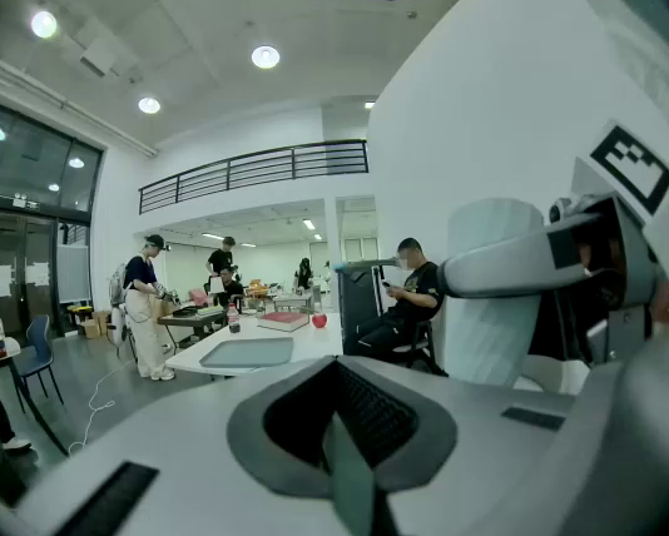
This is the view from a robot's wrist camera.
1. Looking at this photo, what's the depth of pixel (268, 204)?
350.0 cm.
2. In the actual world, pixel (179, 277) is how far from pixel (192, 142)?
Straight line: 436.0 cm.
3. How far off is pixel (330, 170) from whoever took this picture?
About 359.1 cm from the camera.
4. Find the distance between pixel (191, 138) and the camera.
The depth is 370.5 cm.
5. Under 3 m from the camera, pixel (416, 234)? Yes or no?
Yes
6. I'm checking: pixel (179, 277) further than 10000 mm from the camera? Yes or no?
No
